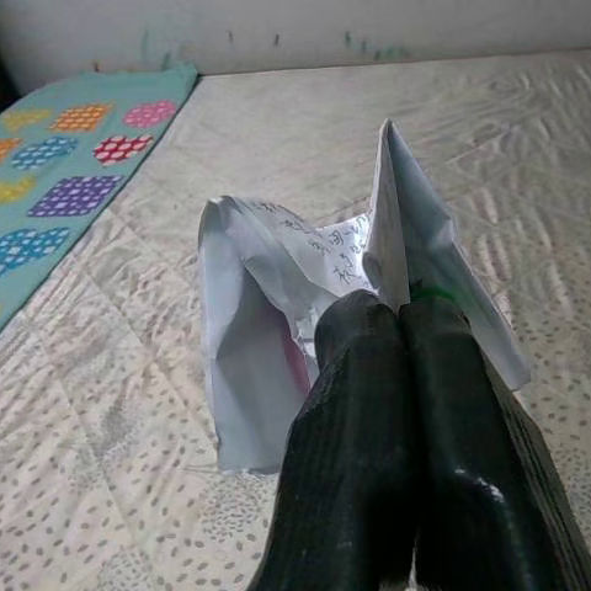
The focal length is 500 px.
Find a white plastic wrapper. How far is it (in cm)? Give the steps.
Position in the image: (275, 270)
Endpoints: (203, 338), (460, 252)
Span in the image = sqrt((460 - 203)^2 + (338 - 252)^2) = 271 px
True span: about 6.5 cm
Depth = focal length * true span / span in the image = 500 * 6.5 / 271 = 12.0 cm
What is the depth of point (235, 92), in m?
1.210
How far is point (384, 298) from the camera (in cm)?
11.1
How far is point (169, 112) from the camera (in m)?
1.143
